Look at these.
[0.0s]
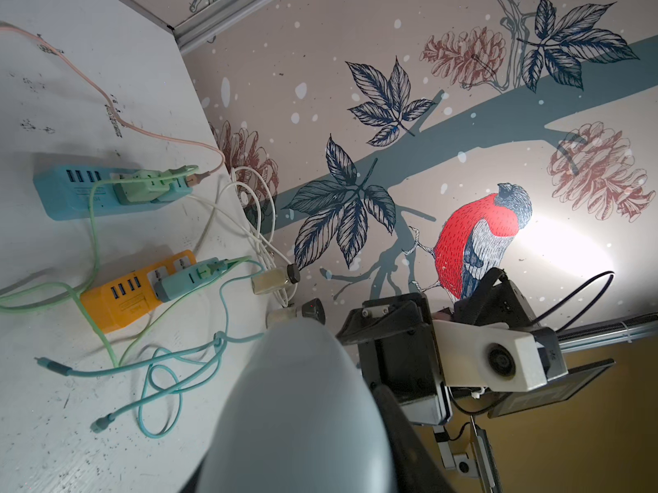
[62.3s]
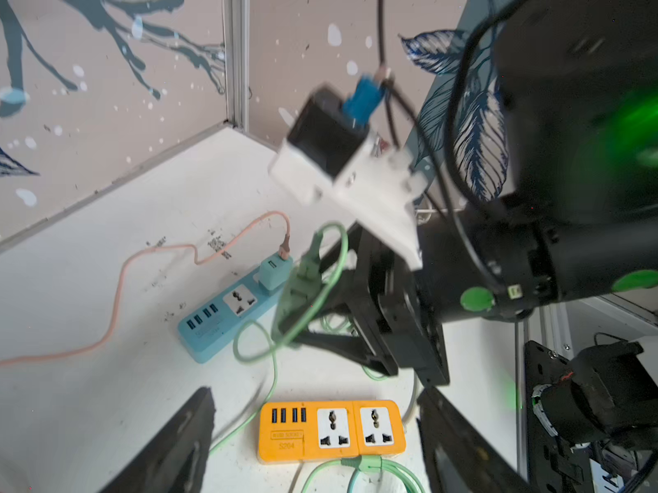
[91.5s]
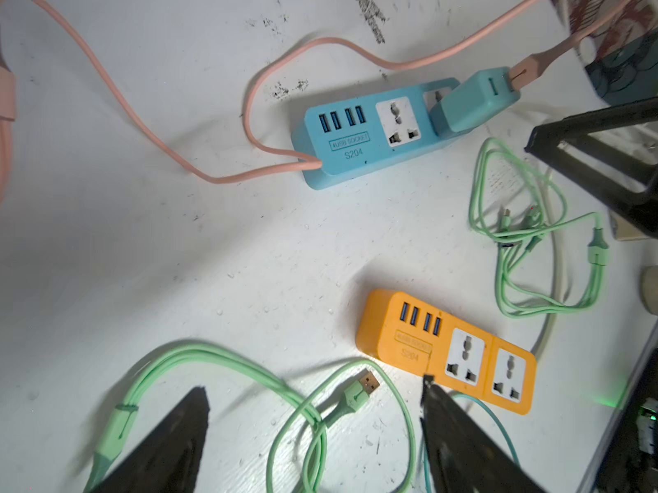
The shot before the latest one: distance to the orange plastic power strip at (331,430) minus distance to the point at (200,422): 21.8cm
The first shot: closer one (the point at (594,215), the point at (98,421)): the point at (98,421)
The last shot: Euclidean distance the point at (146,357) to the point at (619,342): 50.3cm
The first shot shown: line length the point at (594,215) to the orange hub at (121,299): 91.9cm
